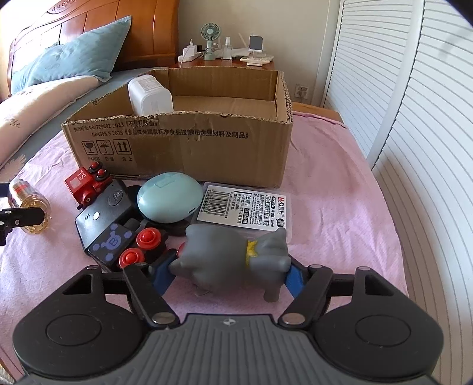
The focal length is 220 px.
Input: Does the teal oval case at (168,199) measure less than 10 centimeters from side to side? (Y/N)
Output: Y
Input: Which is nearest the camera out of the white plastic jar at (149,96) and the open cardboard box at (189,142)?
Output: the open cardboard box
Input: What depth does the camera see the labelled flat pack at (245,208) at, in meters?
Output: 0.197 meters
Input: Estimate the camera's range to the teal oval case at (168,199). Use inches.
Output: 6.8 inches
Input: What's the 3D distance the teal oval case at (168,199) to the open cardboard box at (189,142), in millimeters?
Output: 56 millimeters
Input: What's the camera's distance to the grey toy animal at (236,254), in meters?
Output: 0.120 meters
